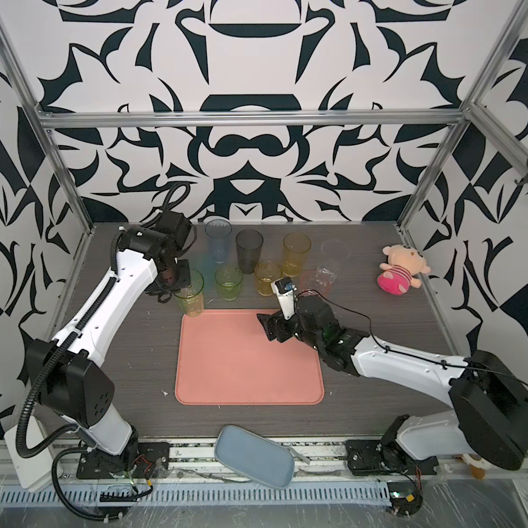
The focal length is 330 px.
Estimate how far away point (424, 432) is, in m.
0.58
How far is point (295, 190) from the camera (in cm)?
118.6
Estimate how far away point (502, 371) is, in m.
0.46
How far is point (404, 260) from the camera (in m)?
1.06
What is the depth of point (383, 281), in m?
1.05
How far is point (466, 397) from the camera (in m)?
0.43
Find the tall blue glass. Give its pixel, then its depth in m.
(218, 231), 1.066 m
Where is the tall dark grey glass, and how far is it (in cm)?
(249, 243), 102.0 cm
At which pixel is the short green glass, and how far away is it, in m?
(227, 277), 1.051 m
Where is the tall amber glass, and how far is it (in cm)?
(296, 244), 100.4 cm
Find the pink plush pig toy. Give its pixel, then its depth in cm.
(404, 266), 104.1 cm
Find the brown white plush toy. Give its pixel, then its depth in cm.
(479, 473), 72.5 cm
